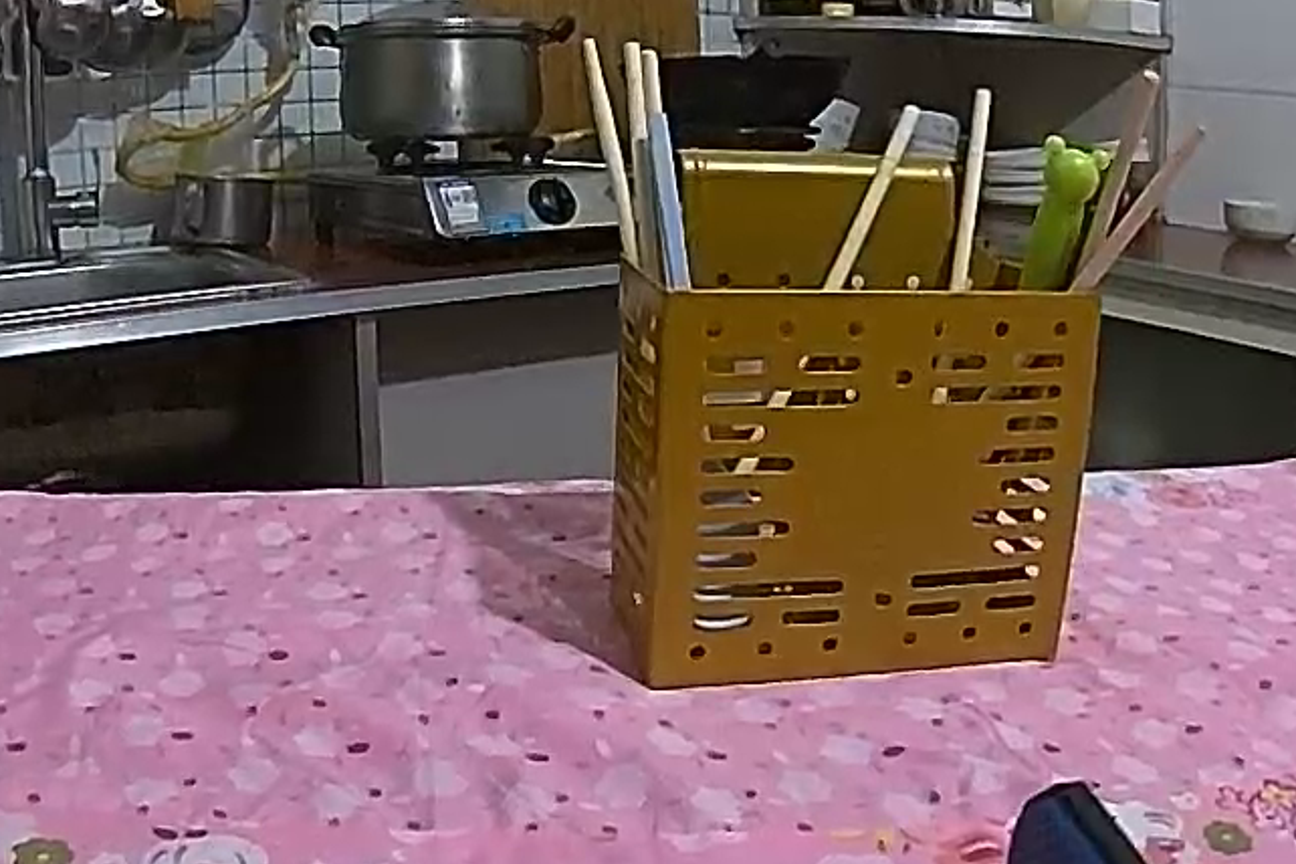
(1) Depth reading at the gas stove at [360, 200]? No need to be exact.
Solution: Approximately 143 cm
